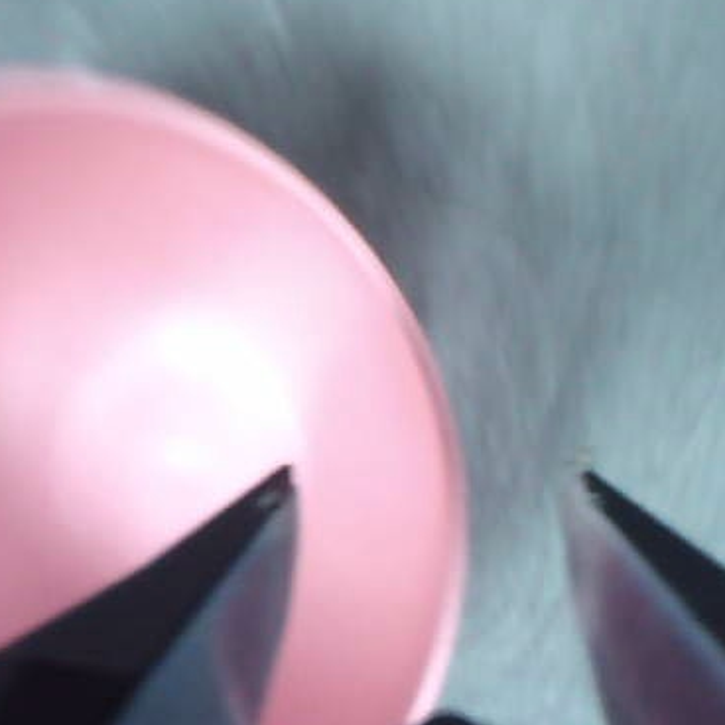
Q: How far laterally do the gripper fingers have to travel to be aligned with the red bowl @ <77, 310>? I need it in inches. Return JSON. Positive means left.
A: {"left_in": 3.3}
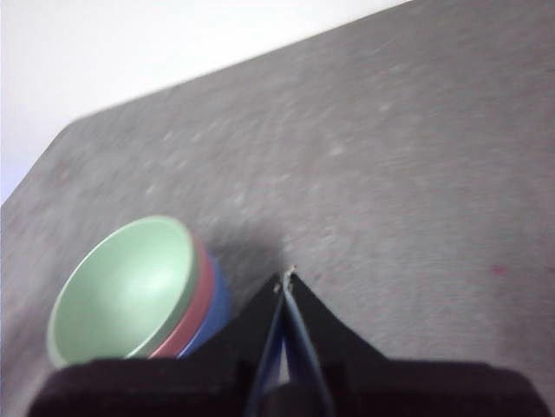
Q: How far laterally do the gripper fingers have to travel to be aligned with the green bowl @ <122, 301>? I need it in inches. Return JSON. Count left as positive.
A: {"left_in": 6.4}
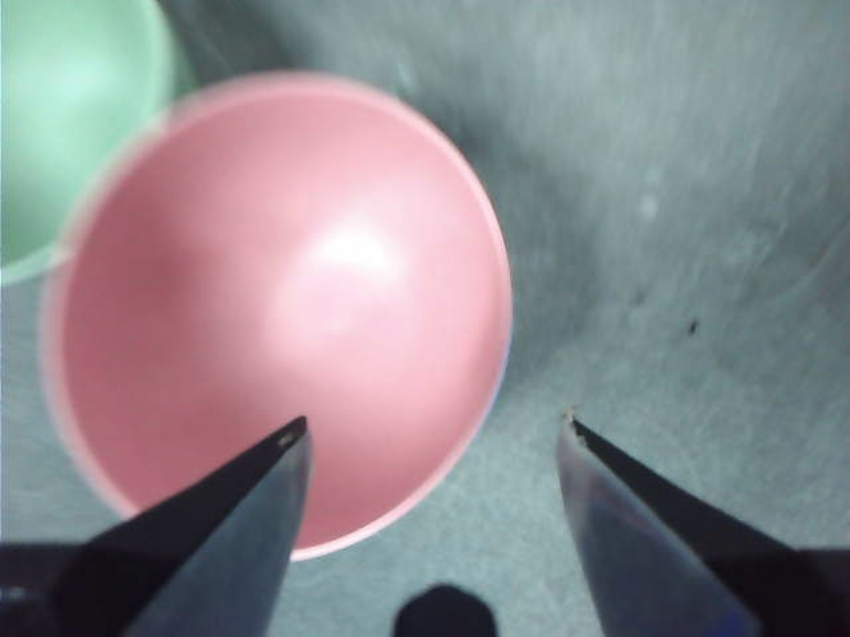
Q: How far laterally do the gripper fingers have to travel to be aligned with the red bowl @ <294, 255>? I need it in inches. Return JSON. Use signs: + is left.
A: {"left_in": 2.3}
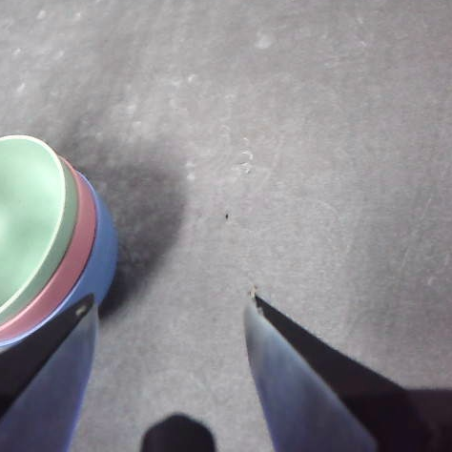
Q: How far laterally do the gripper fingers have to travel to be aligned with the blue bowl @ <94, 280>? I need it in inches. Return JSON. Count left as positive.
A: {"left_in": 2.0}
